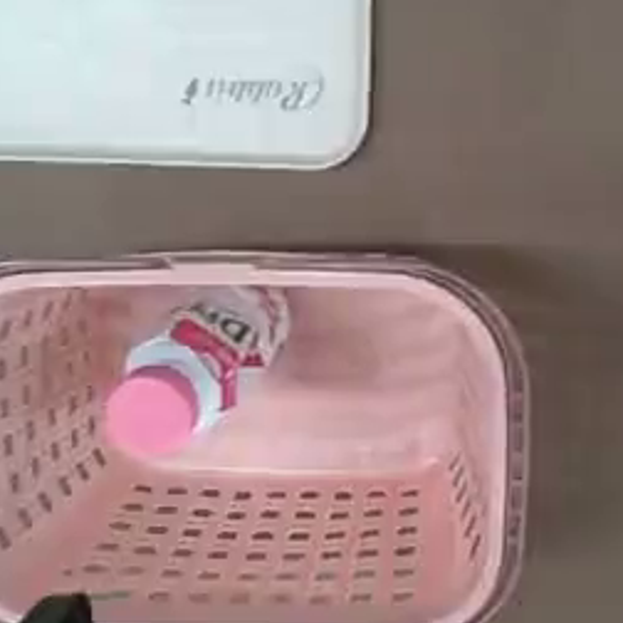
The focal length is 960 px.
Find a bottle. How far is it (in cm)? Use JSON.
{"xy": [189, 374], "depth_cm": 44.7}
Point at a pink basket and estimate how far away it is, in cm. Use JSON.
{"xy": [347, 510], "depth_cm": 62.0}
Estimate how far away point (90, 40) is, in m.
0.59
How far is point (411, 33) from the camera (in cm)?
59.0
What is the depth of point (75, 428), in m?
0.60
